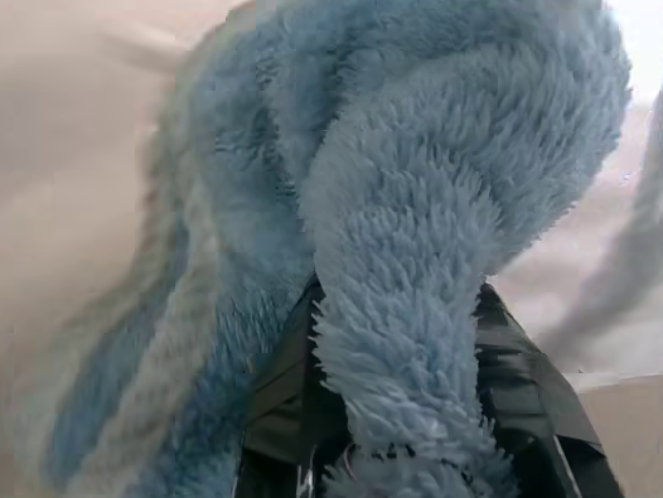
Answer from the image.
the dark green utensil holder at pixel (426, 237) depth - No dark green utensil holder visible.
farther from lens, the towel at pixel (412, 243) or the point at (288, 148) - The point at (288, 148).
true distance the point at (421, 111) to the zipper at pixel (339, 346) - Not in this picture.
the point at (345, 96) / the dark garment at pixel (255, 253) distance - Can't see any dark garment.
